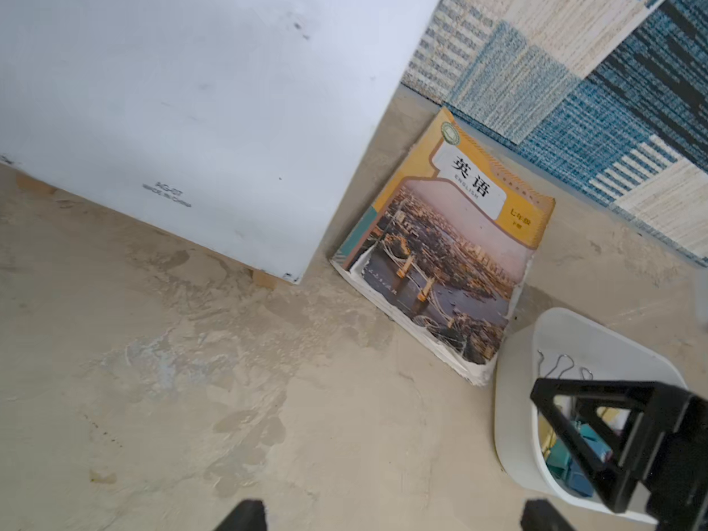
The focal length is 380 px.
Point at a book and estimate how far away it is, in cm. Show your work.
Position in the image: (436, 251)
Edge pixels: (382, 188), (521, 292)
Size in the image = √((521 - 382)² + (292 - 188)²) = 174 px
Real size ≈ 18.1 cm
Depth = focal length × real size / size in the image = 380 × 18.1 / 174 = 39.5 cm
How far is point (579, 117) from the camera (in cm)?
49.0
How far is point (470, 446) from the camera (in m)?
0.35
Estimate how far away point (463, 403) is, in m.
0.36
